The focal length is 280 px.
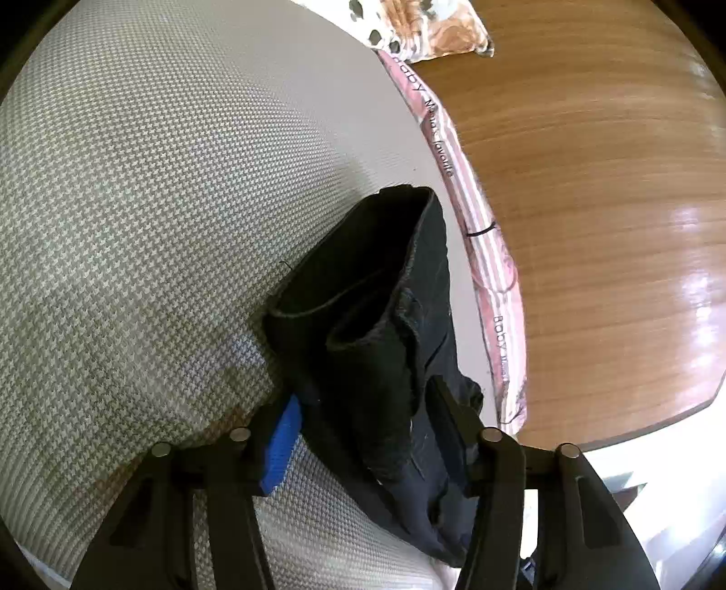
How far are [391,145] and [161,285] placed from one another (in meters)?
0.305

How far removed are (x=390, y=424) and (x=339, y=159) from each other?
178 mm

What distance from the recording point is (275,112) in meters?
0.131

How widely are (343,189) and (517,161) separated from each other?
612 mm

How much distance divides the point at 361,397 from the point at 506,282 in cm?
55.7

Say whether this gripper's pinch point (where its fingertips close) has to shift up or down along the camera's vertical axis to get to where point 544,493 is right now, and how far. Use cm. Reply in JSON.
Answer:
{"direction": "down", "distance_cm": 2.3}

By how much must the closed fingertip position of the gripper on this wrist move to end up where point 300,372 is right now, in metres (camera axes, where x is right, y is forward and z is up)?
(-0.024, -0.030, 0.010)

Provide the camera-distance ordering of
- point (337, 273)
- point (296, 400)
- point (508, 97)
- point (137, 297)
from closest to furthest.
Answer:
1. point (137, 297)
2. point (296, 400)
3. point (337, 273)
4. point (508, 97)

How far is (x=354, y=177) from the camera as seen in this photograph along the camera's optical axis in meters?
0.202

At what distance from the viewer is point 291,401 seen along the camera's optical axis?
9.4cm

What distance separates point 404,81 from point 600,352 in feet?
3.107

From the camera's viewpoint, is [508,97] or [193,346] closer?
[193,346]

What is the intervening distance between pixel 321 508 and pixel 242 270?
0.387ft

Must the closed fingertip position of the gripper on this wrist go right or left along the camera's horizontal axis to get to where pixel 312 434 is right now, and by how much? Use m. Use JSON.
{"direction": "left", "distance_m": 0.023}

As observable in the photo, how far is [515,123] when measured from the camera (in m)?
0.504

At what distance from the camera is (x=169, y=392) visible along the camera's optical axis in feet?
0.228

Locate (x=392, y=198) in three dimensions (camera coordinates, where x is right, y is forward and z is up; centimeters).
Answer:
(1.8, 17.6, 7.2)

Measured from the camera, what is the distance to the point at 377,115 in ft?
0.906

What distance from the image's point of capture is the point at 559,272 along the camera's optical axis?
64.1 centimetres

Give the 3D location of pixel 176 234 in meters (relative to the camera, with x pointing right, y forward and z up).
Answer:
(-0.066, 0.079, 0.025)

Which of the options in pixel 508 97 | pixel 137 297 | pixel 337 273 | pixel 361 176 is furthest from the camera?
pixel 508 97

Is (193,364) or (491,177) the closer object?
(193,364)

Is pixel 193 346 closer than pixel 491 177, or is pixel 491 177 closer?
pixel 193 346

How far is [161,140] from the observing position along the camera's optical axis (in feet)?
0.233

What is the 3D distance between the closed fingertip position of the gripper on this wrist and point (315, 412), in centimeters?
3.3

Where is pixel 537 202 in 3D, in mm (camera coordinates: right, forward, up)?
(442, 585, 270)

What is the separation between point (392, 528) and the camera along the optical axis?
5.57 inches
